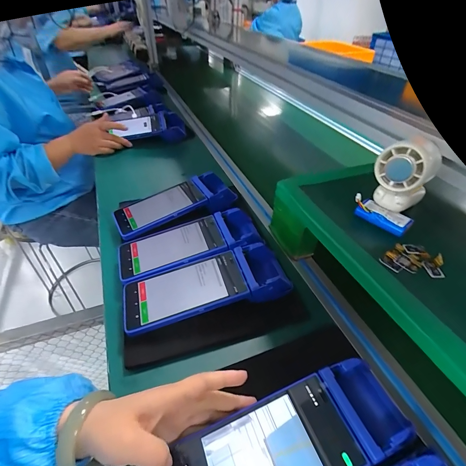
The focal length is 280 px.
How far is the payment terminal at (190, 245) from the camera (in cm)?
44.9
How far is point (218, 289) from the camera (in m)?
0.35
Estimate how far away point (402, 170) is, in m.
0.31
